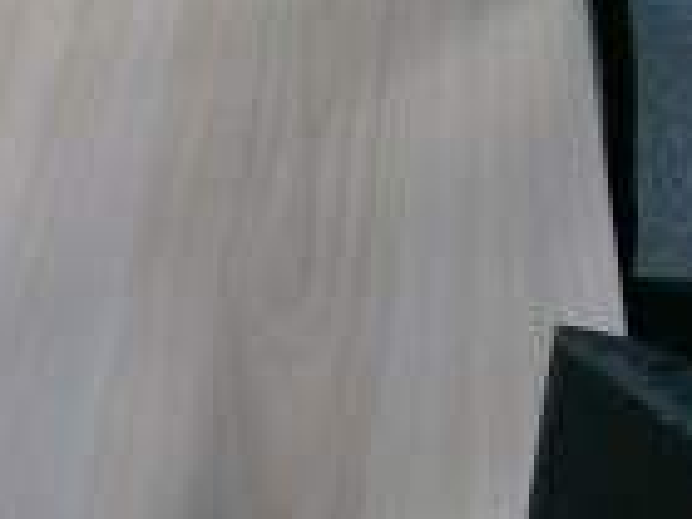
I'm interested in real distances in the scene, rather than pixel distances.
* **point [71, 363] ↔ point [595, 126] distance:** 6in
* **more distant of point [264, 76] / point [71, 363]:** point [264, 76]
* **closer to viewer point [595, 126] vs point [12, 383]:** point [12, 383]
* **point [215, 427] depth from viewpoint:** 8in
